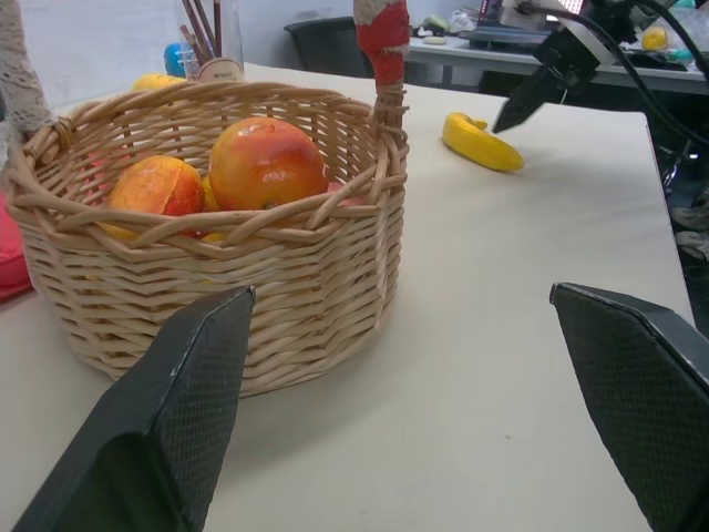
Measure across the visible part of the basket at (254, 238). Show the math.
True size ≈ 16.0 cm
Opposite edges: (24, 237), (398, 239)
Size in pixels = √((398 − 24)² + (239 − 237)²) = 374 px
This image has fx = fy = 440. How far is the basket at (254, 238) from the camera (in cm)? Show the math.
Depth = focal length × true size / size in pixels = 440 × 16.0 / 374 = 18.8 cm
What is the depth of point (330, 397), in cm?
22.0
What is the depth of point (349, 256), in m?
0.189
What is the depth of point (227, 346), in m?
0.084
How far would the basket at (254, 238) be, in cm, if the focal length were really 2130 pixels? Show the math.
Depth = focal length × true size / size in pixels = 2130 × 16.0 / 374 = 91.1 cm
